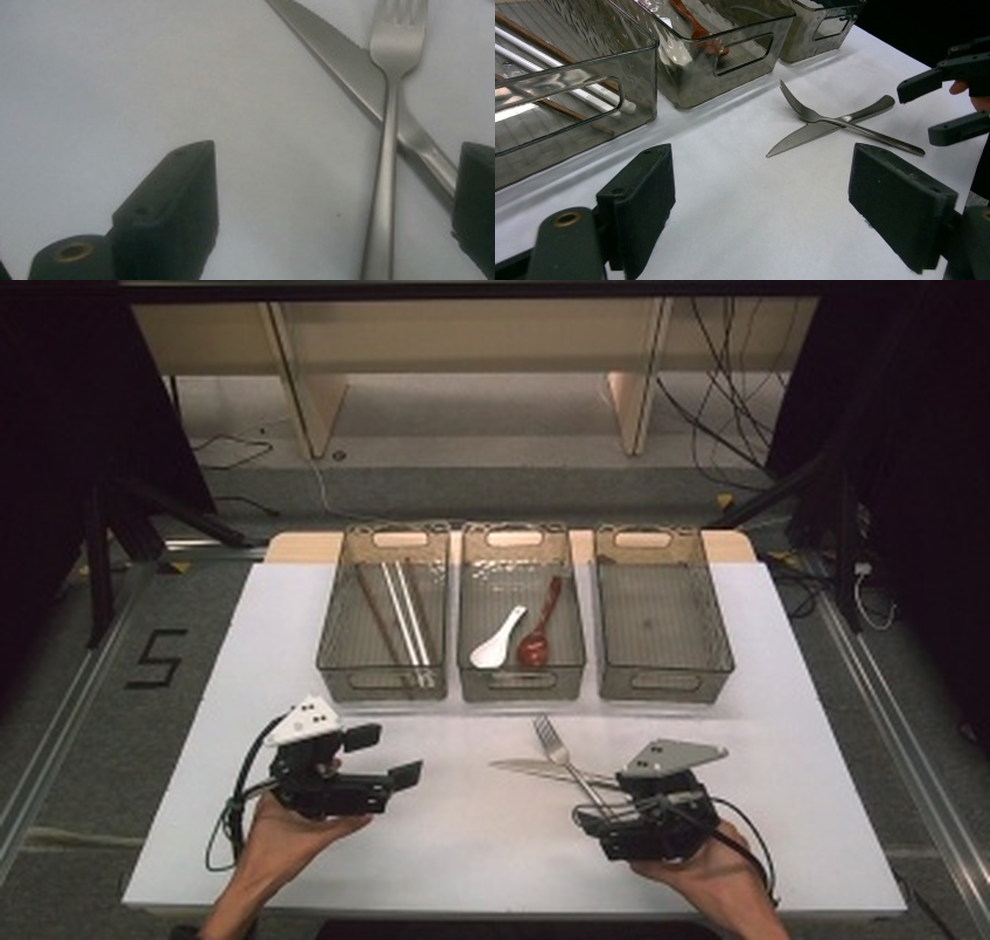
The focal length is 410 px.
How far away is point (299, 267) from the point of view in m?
0.14

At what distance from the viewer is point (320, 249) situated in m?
0.15

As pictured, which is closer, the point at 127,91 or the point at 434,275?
the point at 434,275

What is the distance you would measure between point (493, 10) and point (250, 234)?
15.3cm

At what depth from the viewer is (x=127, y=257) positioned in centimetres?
6.9

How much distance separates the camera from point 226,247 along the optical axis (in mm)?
154

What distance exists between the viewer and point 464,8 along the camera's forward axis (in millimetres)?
182

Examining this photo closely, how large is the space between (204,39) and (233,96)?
1.49 inches

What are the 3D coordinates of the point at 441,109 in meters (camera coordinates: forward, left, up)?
(0.161, -0.082, 0.013)

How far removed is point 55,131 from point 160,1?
0.279 feet

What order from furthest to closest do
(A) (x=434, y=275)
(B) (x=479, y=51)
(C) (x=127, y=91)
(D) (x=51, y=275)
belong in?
(C) (x=127, y=91), (B) (x=479, y=51), (A) (x=434, y=275), (D) (x=51, y=275)

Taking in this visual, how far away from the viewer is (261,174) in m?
0.17

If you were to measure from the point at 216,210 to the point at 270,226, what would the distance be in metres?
0.06

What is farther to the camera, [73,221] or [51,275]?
[73,221]

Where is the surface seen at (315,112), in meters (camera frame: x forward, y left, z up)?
(0.173, -0.030, 0.012)

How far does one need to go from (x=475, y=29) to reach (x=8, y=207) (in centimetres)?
21.9

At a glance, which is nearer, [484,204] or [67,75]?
[484,204]

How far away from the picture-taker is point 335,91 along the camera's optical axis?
0.17 m

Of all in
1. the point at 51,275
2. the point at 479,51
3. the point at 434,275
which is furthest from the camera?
the point at 479,51

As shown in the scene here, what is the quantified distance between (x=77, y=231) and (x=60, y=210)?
14 millimetres

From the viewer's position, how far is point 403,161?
15.4cm

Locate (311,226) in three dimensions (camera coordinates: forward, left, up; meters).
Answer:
(0.151, -0.025, -0.033)

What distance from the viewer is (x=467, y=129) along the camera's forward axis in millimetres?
155
